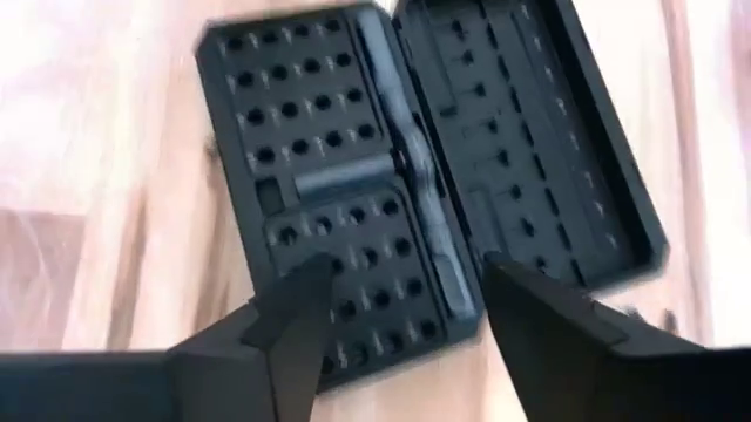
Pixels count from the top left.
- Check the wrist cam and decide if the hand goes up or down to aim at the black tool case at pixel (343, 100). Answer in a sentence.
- In the wrist camera image, pointing straight at the black tool case requires the gripper to move up.
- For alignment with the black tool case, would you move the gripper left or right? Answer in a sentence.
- The black tool case is positioned to the gripper's left.
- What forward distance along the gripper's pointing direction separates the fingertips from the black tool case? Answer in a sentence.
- The along-axis distance from the fingertips to the black tool case works out to 7.4 cm.
